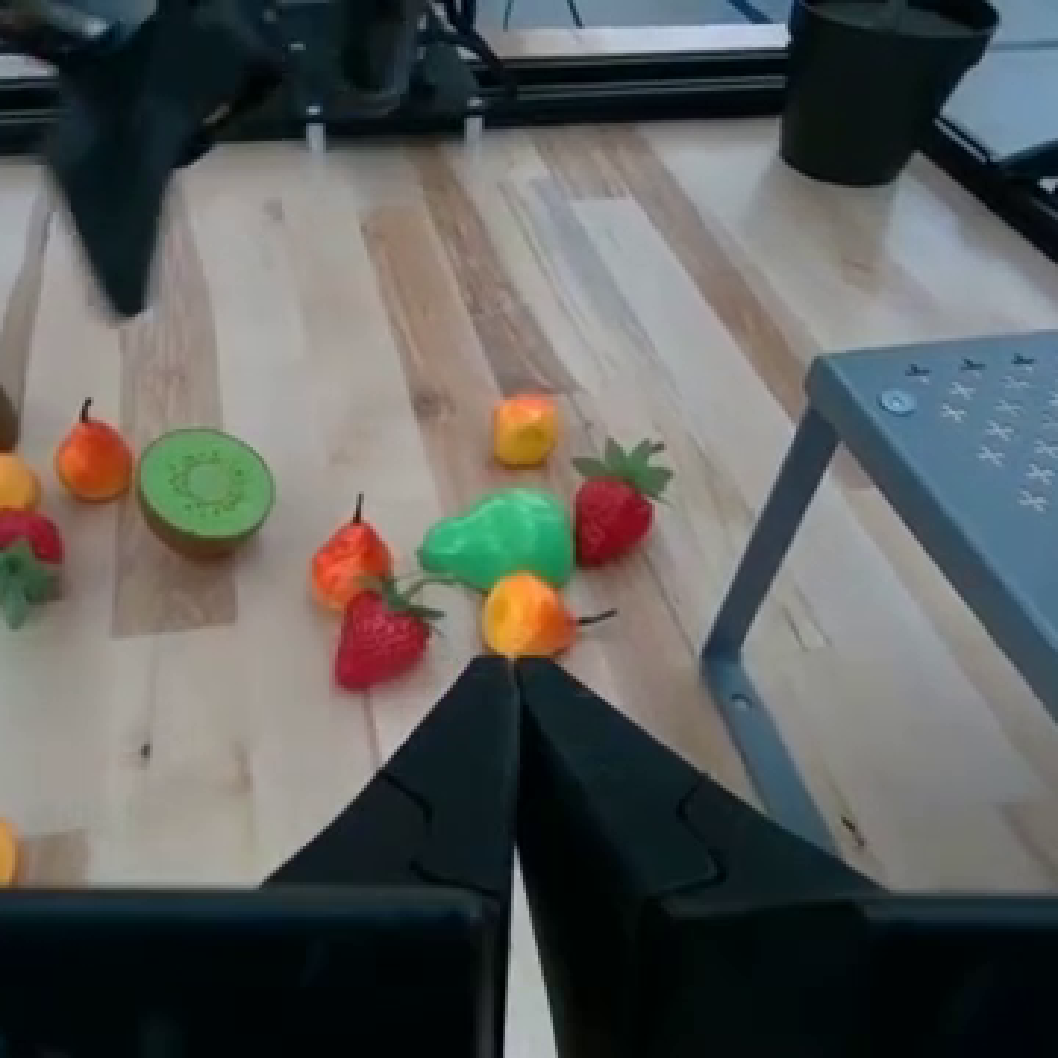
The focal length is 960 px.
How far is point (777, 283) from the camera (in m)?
0.535
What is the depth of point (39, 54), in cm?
25.4
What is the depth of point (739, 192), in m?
0.608
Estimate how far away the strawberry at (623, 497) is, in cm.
38.6
